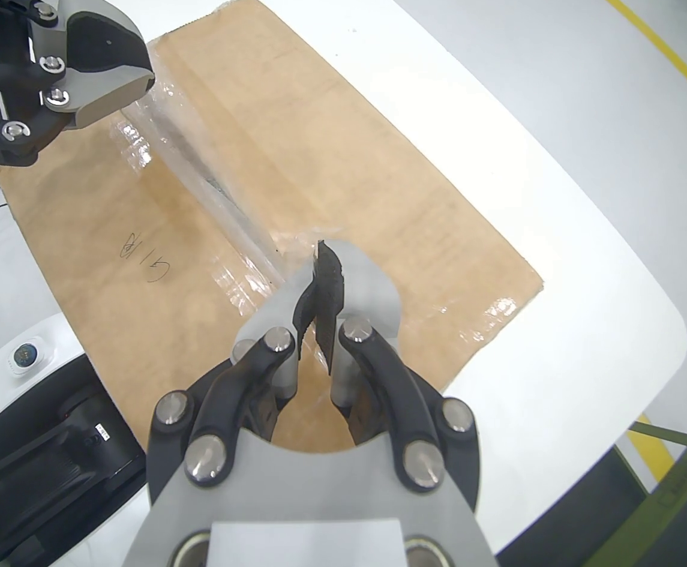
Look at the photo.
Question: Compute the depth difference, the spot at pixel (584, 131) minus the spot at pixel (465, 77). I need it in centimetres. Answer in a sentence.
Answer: Relative to the camera, the spot at pixel (584, 131) is deeper than the spot at pixel (465, 77) by 70.9 cm.

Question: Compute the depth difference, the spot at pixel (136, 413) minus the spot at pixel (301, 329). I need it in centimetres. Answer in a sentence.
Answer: Relative to the camera, the spot at pixel (136, 413) is deeper than the spot at pixel (301, 329) by 5.5 cm.

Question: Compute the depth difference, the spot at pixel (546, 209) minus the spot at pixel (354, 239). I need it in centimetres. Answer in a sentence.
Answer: Relative to the camera, the spot at pixel (546, 209) is deeper than the spot at pixel (354, 239) by 19.2 cm.

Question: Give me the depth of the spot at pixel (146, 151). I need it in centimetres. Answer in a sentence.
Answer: The spot at pixel (146, 151) is at a depth of 17.4 cm.

